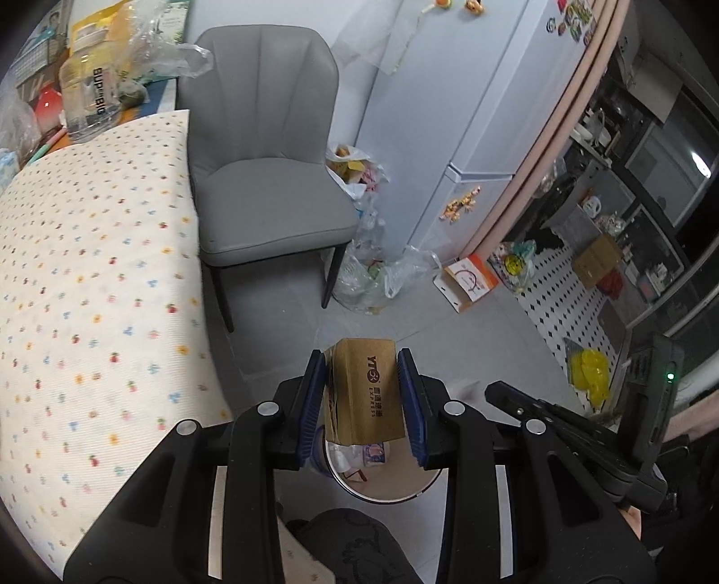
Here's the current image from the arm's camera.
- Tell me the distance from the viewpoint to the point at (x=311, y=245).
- About 675mm
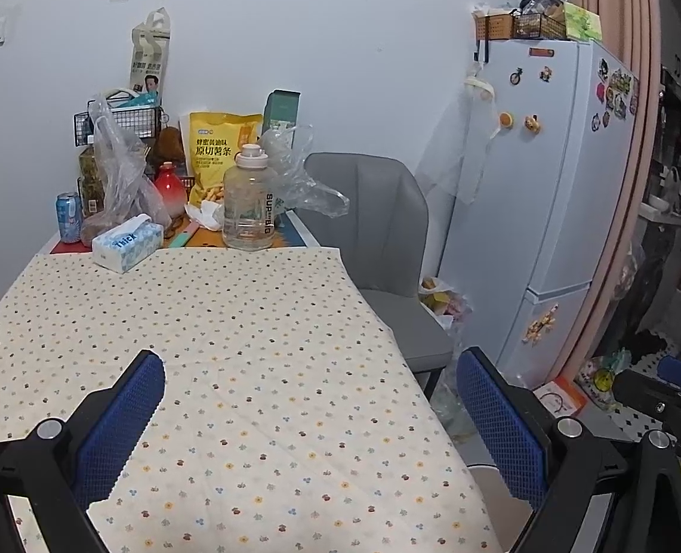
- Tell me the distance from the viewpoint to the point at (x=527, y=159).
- About 1088mm
